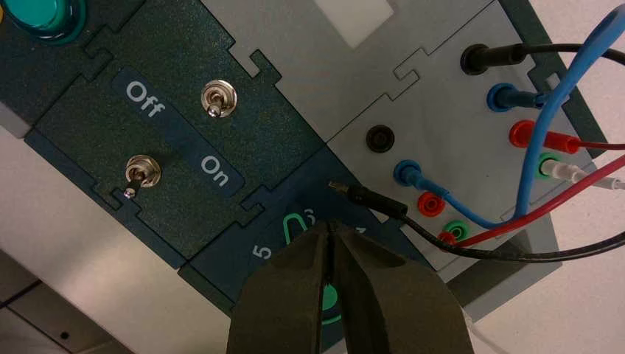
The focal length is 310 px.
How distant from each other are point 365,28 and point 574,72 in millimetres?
91

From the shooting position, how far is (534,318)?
11.56 inches

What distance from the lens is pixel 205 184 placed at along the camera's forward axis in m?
0.159

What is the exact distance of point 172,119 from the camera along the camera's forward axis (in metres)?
0.148

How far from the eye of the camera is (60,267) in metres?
0.270

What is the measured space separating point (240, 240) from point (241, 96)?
7.5cm

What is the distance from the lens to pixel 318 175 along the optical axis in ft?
0.522

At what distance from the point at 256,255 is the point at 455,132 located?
0.122m

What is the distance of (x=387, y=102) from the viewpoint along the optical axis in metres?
0.149

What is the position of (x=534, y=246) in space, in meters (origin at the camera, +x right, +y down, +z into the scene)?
(0.126, 0.039, 0.175)

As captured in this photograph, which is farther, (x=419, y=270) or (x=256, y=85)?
(x=256, y=85)

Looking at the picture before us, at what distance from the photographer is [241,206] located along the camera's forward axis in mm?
163

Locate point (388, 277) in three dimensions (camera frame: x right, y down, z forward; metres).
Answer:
(0.017, 0.022, 0.068)

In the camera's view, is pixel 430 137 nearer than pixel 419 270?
No

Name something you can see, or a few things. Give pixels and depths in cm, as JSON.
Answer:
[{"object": "knob", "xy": [293, 222], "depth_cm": 16.6}, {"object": "loose black plug", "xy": [369, 196], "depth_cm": 13.7}]

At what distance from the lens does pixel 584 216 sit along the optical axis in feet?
0.858

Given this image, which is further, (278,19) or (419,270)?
(278,19)

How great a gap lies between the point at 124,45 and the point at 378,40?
0.370 feet
